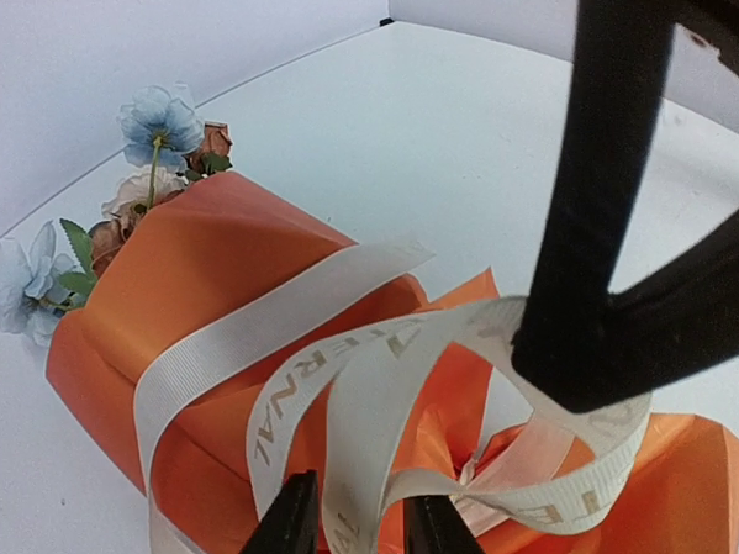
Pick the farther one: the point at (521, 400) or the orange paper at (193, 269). Probably the point at (521, 400).
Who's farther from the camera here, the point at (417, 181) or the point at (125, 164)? The point at (125, 164) is more distant.
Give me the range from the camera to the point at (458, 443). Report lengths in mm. 159 millimetres or so.
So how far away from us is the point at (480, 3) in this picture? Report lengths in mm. Close to 590 millimetres.
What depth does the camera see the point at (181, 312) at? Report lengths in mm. I'd estimate 136 millimetres.
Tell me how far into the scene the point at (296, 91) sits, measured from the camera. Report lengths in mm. It's roughly 504 millimetres from the lens.
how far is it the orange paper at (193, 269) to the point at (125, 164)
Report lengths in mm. Around 388 millimetres.
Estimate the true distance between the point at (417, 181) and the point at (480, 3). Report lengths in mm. They're about 473 millimetres apart.
